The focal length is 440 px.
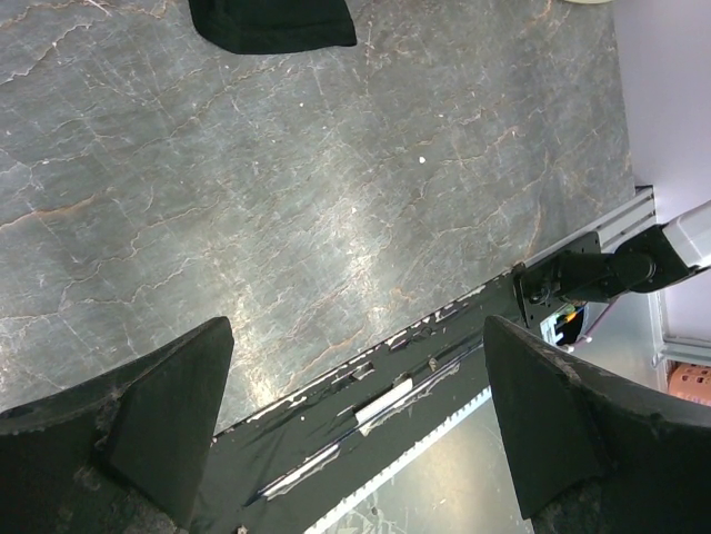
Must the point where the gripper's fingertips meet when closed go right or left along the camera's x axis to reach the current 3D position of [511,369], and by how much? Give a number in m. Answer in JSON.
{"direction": "right", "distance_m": 0.043}

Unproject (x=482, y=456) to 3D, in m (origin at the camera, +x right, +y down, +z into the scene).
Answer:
(0.138, 0.217, 0.493)

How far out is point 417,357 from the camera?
16.99 inches

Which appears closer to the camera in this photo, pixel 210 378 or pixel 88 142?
pixel 210 378

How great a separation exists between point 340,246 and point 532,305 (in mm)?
284

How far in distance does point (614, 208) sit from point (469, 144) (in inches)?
13.68

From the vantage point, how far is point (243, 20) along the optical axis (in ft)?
1.016

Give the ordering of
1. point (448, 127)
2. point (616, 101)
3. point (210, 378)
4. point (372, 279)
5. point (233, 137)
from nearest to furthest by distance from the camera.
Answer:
point (210, 378) → point (233, 137) → point (372, 279) → point (448, 127) → point (616, 101)

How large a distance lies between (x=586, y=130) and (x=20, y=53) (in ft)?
2.093

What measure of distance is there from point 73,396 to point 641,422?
0.320 feet

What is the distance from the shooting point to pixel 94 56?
26.6cm

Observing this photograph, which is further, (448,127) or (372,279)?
(448,127)

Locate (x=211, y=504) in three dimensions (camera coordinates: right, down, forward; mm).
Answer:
(-109, 173, 312)

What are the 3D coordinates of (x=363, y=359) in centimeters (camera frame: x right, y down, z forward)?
(0.1, 8.5, 39.3)

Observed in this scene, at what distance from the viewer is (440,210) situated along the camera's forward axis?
0.446 m

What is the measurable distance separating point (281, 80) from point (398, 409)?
309 mm

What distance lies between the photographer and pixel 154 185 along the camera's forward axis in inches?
11.33

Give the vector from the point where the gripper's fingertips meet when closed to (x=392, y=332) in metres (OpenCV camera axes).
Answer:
(0.031, 0.043, 0.264)

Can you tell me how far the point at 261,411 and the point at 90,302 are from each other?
0.145 meters

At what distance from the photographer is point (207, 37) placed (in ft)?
0.991

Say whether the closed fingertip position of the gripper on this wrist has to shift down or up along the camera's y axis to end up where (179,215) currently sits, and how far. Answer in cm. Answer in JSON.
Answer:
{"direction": "up", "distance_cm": 5.4}

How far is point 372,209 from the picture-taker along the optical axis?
394mm

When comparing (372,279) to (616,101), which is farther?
(616,101)

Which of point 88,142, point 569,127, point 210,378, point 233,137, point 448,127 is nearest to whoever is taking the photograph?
point 210,378

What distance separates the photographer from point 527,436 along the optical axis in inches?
4.25

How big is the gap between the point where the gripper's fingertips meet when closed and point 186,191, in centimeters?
20.5

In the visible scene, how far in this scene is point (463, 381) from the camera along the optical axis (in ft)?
1.537
